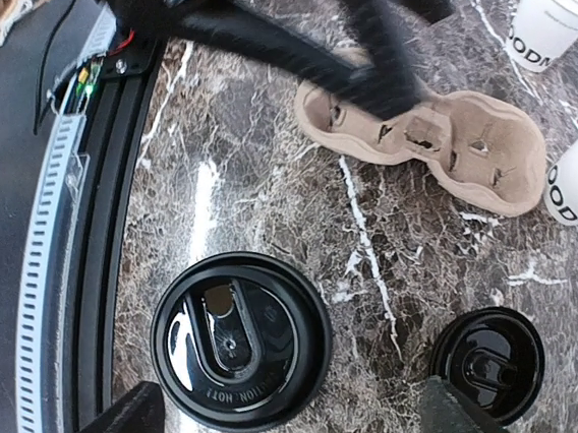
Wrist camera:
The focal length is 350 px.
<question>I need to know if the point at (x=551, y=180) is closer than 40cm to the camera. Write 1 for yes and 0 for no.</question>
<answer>1</answer>
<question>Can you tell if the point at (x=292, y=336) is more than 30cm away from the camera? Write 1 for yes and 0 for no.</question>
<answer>0</answer>
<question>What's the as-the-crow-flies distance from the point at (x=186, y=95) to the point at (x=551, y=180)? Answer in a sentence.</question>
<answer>The actual distance between the point at (x=186, y=95) and the point at (x=551, y=180) is close to 36.3cm.</answer>
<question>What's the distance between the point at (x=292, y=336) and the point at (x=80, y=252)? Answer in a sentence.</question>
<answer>From the point at (x=292, y=336) to the point at (x=80, y=252) it is 24.9cm.</answer>
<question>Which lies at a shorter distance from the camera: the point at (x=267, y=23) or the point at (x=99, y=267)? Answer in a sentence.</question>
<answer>Comparing the point at (x=267, y=23) with the point at (x=99, y=267), the nearer to the camera is the point at (x=267, y=23).</answer>
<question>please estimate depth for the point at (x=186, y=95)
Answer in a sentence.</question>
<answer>The z-distance from the camera to the point at (x=186, y=95) is 33.1cm.</answer>
